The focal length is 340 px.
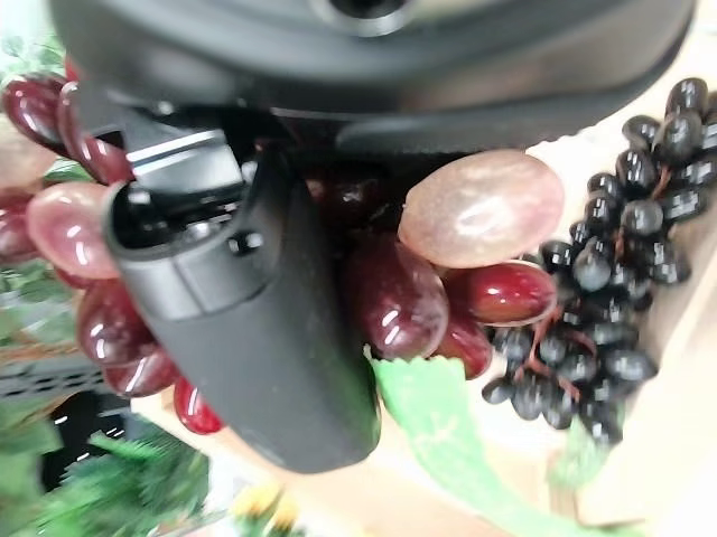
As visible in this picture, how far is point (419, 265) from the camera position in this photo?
0.250 feet

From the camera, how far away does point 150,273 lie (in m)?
0.049

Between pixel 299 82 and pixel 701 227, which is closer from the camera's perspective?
pixel 299 82

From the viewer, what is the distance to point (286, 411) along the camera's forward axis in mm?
71

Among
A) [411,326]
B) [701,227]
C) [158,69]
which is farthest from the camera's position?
[701,227]

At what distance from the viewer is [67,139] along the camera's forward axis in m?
0.085

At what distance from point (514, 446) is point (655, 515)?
0.101 m

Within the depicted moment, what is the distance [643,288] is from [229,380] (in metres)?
0.202

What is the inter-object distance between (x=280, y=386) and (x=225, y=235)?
0.033 metres

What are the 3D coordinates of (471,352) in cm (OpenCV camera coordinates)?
(3.3, 2.2, 9.8)

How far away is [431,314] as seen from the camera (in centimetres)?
7.3

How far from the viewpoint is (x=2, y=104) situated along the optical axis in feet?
0.297

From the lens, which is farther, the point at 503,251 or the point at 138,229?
the point at 503,251

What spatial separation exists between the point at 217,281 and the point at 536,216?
0.062 meters

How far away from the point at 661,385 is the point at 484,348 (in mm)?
146

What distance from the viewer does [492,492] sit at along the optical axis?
0.095 m

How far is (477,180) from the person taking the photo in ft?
0.231

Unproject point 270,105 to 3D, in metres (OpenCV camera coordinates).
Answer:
(-0.013, -0.026, 0.051)

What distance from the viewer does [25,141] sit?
9.3 cm

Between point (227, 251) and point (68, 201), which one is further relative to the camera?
point (68, 201)

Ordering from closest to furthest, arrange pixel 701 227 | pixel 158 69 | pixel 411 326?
1. pixel 158 69
2. pixel 411 326
3. pixel 701 227

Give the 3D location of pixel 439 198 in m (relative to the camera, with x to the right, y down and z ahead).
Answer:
(0.018, -0.018, 0.074)
